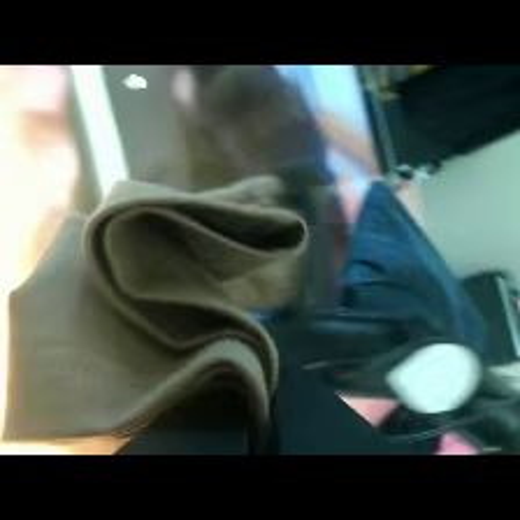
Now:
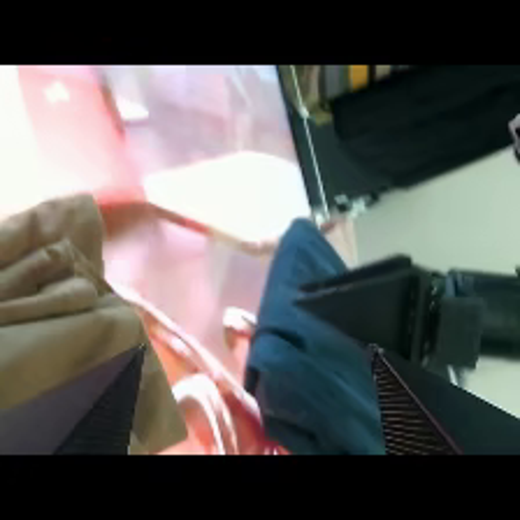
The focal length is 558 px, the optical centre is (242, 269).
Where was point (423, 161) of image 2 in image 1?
[481, 130]
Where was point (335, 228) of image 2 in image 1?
[402, 190]
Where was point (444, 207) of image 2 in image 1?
[506, 171]
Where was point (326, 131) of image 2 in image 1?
[394, 108]
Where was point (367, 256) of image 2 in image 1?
[431, 220]
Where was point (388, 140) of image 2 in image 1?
[449, 113]
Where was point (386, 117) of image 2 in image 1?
[446, 94]
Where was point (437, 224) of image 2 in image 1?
[499, 187]
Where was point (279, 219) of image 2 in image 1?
[360, 183]
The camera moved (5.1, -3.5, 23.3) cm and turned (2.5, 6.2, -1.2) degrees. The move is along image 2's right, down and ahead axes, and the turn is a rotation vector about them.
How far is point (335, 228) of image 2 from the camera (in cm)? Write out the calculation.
Same point in image 1: (402, 190)
Lens distortion: small
With the camera's turn undone = (402, 190) rotated by (-2.5, -6.2, 1.2) degrees = (339, 219)
Shift in y = 219 - 228 = -9 px, too small to triangulate
Depth ~ 77.4 cm
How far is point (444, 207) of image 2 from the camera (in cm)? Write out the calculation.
Same point in image 1: (506, 171)
Lens distortion: small
With the camera's turn undone = (506, 171) rotated by (-2.5, -6.2, 1.2) degrees = (436, 204)
Shift in x = 436 - 444 = -8 px, too small to triangulate
Depth ~ 207.1 cm
